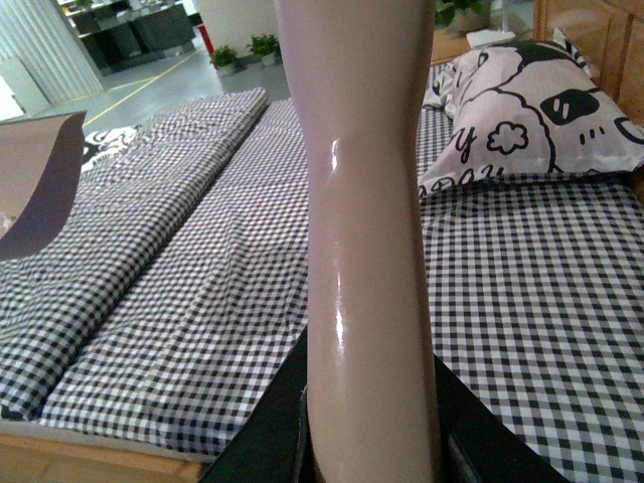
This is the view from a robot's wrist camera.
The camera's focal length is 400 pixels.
Point x=197, y=118 or point x=583, y=78, farther from camera?
1) point x=583, y=78
2) point x=197, y=118

2

Not the pixel distance, the real one: how far is point x=537, y=333 from point x=452, y=271?
1) 8.7 cm
2) 16.5 cm

2

Range to point x=596, y=395?
1) 46.8 cm
2) 205.9 cm
3) 22.3 cm
4) 98.2 cm

1

Which is the more distant of point x=478, y=219 and point x=78, y=267?
1) point x=478, y=219
2) point x=78, y=267

2

